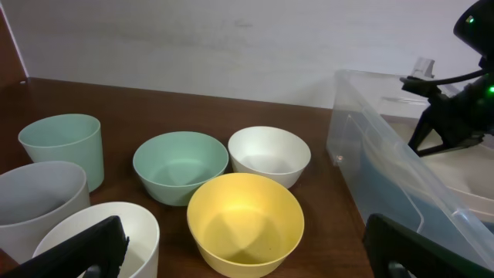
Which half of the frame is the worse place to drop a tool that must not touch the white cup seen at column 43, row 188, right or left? Left.
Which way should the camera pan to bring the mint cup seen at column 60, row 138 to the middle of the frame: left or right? Left.
